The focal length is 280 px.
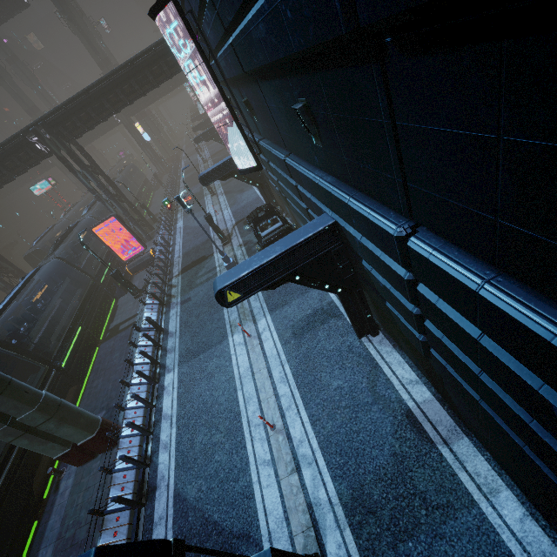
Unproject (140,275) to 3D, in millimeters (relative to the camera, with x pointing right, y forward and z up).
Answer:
(-11539, 23297, 255)

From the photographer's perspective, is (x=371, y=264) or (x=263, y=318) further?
(x=263, y=318)

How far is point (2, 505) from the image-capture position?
393 inches

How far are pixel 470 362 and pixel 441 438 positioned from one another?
13.3 ft

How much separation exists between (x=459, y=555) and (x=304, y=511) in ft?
11.1

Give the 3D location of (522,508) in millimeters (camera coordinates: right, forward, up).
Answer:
(4924, 5617, -4643)

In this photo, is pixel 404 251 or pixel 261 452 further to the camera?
pixel 261 452

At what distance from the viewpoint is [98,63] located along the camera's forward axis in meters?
49.0

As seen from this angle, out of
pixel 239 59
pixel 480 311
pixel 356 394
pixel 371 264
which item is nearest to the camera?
pixel 480 311

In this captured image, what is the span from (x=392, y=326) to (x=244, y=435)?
604cm

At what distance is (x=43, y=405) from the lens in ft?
31.3

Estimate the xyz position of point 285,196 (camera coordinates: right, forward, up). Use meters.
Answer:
(0.35, 13.21, 3.90)

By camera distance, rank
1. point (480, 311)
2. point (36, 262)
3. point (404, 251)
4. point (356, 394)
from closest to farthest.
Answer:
point (480, 311) < point (404, 251) < point (356, 394) < point (36, 262)

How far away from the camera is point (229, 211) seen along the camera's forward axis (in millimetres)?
24422

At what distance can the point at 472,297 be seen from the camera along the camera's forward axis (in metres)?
3.11

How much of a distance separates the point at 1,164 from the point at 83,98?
8.63 m

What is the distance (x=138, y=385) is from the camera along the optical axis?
41.7 feet

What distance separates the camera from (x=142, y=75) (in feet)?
69.9

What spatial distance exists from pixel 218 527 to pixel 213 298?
402 inches

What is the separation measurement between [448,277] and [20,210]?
7121 cm

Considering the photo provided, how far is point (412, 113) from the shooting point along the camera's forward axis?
2729 mm

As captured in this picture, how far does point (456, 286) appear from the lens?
3.29 metres

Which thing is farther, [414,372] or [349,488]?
[414,372]
